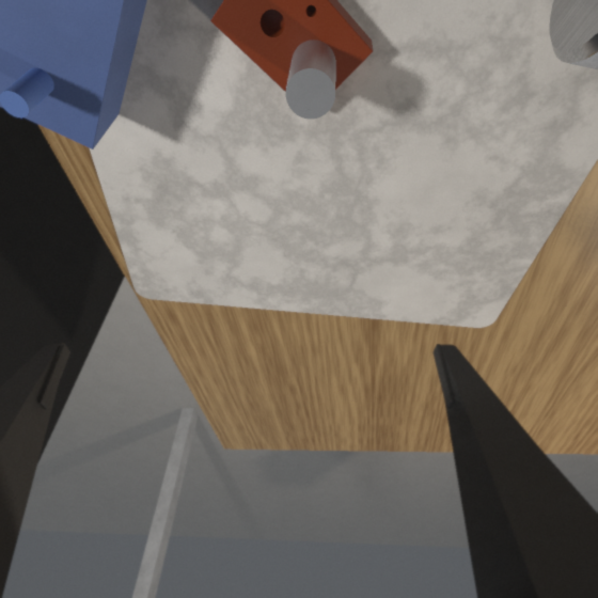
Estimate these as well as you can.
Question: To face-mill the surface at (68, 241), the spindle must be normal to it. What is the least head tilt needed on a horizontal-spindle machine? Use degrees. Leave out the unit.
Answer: 0

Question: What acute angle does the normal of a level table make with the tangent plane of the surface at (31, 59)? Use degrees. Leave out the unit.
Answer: 90

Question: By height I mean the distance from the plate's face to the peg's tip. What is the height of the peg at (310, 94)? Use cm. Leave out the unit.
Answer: 4

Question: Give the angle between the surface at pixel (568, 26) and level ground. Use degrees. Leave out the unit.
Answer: 90

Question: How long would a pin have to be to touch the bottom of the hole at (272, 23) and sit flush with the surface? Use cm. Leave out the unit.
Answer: 1

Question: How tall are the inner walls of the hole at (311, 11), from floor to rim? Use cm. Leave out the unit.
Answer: 1

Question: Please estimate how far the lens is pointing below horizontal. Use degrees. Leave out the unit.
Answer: 42

